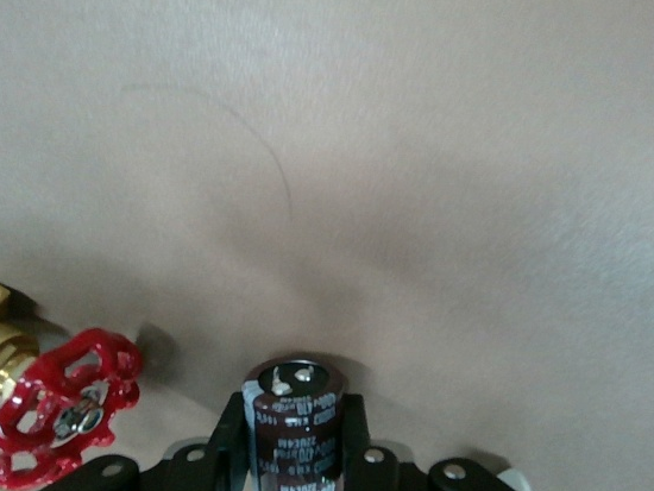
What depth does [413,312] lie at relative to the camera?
15.3 cm

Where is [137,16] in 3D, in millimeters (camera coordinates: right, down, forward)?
(-56, -68, 138)

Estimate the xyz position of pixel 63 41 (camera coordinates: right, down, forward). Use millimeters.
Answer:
(-80, -62, 141)

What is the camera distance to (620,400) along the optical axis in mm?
155

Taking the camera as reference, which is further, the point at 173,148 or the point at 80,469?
the point at 173,148

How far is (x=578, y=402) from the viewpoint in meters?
0.16

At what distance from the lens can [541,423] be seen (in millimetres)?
159

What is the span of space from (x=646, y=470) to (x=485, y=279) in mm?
94

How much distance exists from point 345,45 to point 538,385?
12.7cm

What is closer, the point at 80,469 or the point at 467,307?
the point at 80,469

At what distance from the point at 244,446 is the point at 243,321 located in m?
0.04

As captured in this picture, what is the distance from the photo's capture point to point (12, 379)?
0.455 feet

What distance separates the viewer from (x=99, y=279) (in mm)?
158

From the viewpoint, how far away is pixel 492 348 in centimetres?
15.4

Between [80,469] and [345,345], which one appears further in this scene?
[345,345]

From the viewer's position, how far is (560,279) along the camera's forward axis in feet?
0.48

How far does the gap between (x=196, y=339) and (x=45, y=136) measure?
8.3 cm

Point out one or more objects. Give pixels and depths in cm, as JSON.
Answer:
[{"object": "brass valve", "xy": [61, 405], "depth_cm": 12.6}]
